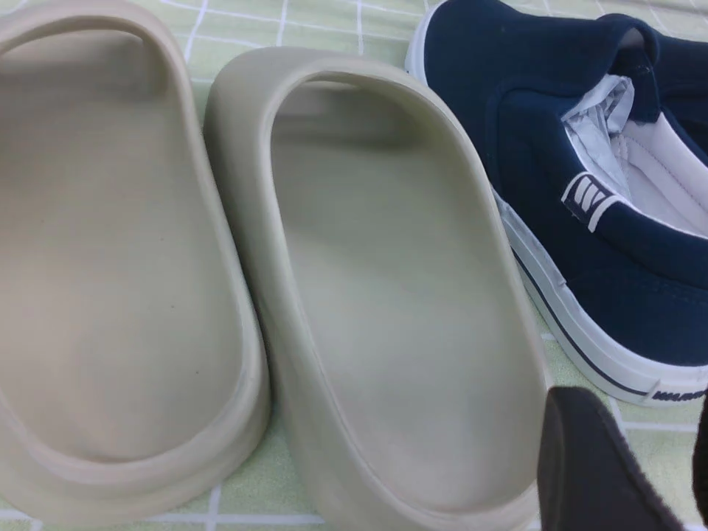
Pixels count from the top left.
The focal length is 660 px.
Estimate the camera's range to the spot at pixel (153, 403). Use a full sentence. From where the picture was taken, the spot at pixel (153, 403) is about 8.0 in away.
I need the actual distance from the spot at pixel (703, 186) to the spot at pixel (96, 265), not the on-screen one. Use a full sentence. The distance of the spot at pixel (703, 186) from the spot at pixel (96, 265) is about 9.1 in.
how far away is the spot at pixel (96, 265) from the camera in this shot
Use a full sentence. The spot at pixel (96, 265) is at a depth of 9.4 in.
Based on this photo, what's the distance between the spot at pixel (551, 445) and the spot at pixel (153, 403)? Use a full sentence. In the real scene, the spot at pixel (551, 445) and the spot at pixel (153, 403) are separated by 5.3 in, point to point.
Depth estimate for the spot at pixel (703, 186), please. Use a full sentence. The distance between the lens and the spot at pixel (703, 186) is 10.2 in.
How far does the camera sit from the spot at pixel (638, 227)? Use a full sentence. As far as I can tell, the spot at pixel (638, 227) is 8.7 in from the camera.
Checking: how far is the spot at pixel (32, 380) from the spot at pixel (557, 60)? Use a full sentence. The spot at pixel (32, 380) and the spot at pixel (557, 60) sit about 9.2 in from each other.
